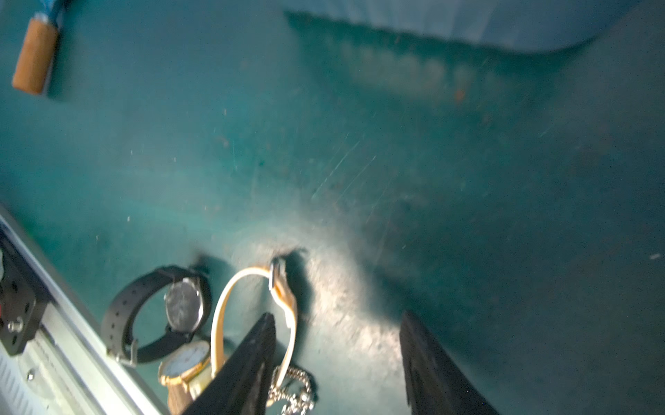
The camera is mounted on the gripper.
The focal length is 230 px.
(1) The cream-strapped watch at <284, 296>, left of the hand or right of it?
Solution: Left for the cream-strapped watch at <284, 296>.
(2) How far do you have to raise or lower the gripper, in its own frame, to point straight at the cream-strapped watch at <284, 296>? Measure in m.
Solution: Move 0.025 m down.
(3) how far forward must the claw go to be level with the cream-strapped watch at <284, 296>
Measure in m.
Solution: Approximately 0.040 m.
